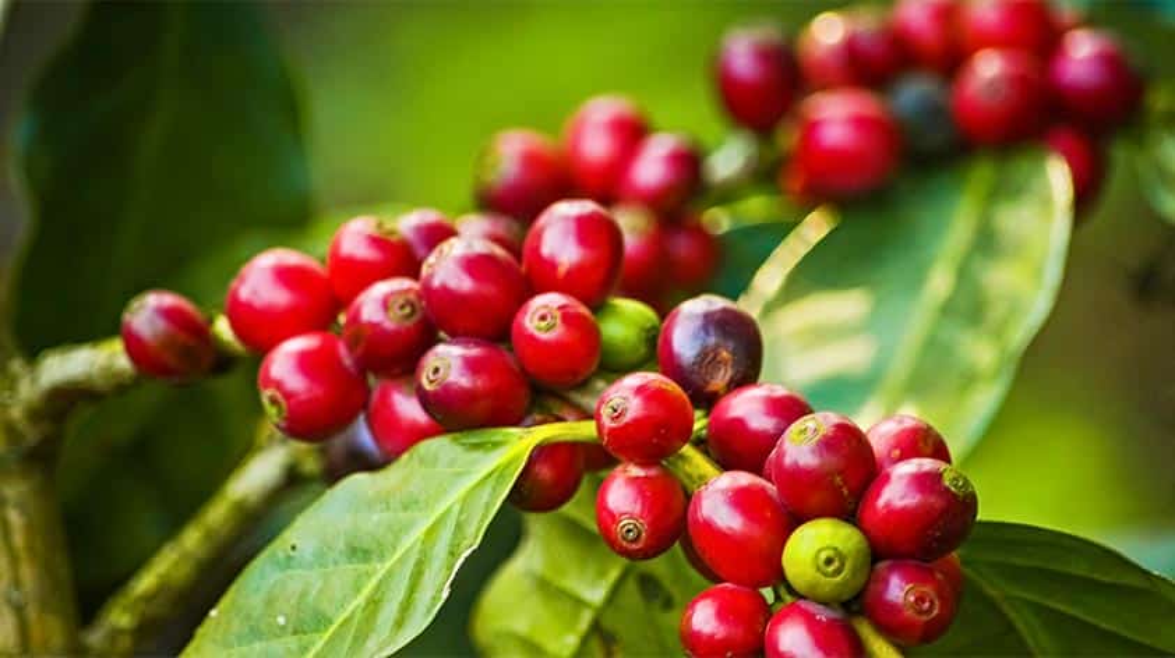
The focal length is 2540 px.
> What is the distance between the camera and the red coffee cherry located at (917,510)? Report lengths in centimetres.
The range from the camera to the red coffee cherry located at (917,510) is 29.7 centimetres.
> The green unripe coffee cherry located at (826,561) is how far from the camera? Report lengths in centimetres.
The camera sees the green unripe coffee cherry located at (826,561) at a depth of 29.6 centimetres.
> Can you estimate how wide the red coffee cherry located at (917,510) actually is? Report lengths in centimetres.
Edge to edge, the red coffee cherry located at (917,510) spans 1.4 centimetres.
